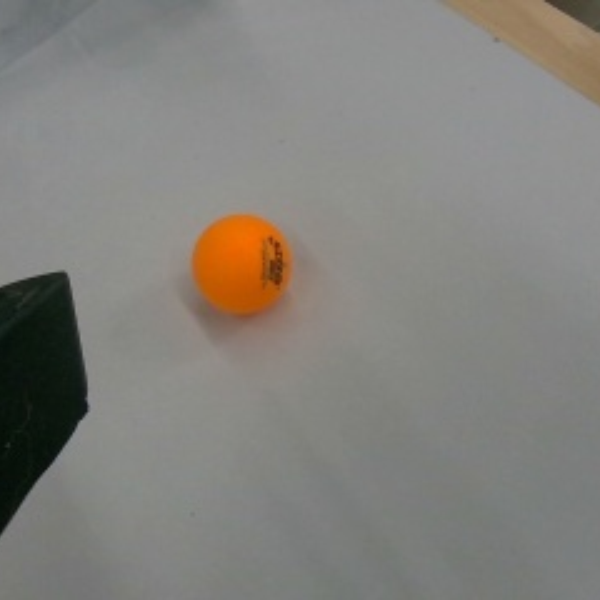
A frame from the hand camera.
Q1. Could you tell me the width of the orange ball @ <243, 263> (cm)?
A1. 3.8 centimetres.

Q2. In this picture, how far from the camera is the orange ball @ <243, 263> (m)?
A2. 0.205 metres.

